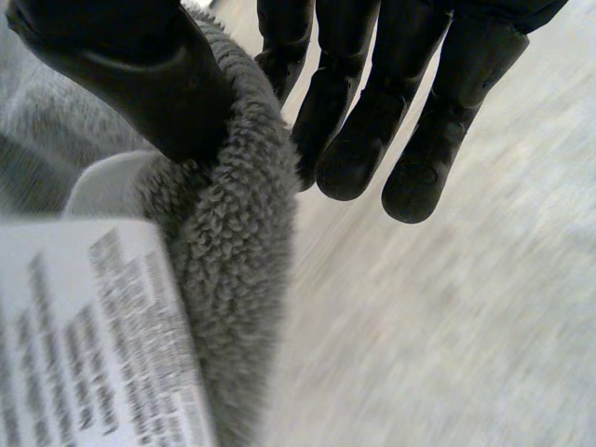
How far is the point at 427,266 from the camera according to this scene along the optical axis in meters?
0.558

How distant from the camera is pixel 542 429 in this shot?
1.512ft

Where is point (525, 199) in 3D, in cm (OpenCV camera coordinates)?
(33.6, -3.0, 52.9)

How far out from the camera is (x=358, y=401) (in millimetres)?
548

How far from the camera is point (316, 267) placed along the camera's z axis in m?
0.622

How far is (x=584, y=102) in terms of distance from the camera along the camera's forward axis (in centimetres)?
52.9

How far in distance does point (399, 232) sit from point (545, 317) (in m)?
0.224

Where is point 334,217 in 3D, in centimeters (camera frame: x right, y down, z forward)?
(6.9, -0.5, 63.1)

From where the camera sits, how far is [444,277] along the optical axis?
0.545 m

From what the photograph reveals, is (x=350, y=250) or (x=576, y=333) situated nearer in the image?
(x=576, y=333)

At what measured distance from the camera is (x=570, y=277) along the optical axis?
1.599 ft

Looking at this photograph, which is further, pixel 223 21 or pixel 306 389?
pixel 223 21

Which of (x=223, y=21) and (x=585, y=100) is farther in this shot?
(x=223, y=21)

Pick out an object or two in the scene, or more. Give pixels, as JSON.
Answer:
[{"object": "white care label", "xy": [94, 326]}]

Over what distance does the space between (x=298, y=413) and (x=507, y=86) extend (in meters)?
0.613

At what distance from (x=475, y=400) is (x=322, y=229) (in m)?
0.334

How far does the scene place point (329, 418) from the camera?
55.8cm

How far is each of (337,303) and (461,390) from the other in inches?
8.32
